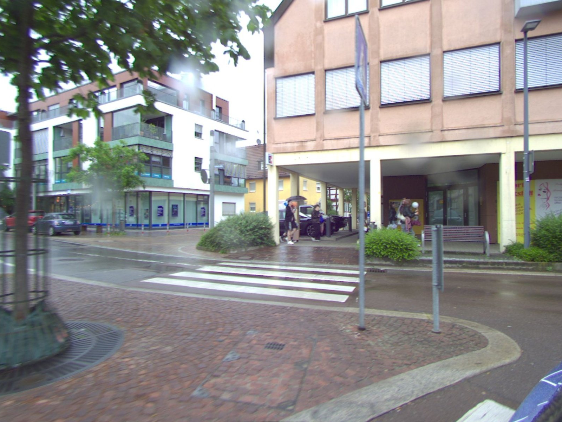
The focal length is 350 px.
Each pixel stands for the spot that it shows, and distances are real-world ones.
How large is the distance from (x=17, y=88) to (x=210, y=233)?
31.9 ft

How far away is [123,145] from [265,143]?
56.6ft

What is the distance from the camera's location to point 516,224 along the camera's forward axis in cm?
1086

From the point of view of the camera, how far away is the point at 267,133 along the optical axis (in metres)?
13.7

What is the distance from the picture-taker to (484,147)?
11138 millimetres

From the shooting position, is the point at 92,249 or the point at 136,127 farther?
the point at 136,127

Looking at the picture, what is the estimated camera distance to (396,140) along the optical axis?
12037 millimetres

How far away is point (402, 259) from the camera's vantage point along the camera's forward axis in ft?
32.2

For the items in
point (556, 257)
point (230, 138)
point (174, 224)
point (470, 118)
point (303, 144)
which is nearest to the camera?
point (556, 257)

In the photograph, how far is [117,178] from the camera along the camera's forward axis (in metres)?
23.1

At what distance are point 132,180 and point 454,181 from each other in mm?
19713

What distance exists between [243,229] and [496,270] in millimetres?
7695

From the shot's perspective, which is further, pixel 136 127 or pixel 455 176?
pixel 136 127

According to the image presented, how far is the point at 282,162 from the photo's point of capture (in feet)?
44.5

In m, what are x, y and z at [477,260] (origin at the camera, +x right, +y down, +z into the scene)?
(5.20, 1.25, 9.41)

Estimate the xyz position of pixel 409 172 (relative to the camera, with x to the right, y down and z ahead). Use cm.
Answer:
(615, -180, 1688)

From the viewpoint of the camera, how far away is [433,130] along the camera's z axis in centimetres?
1183

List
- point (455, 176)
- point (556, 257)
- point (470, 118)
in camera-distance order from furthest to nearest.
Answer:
point (455, 176)
point (470, 118)
point (556, 257)

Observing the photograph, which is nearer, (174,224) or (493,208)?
(493,208)

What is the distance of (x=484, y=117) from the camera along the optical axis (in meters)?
11.1

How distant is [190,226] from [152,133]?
8341 mm

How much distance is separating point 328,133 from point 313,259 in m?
4.80

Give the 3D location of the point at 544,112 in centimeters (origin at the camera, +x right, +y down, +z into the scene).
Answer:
(783, -281, 1055)
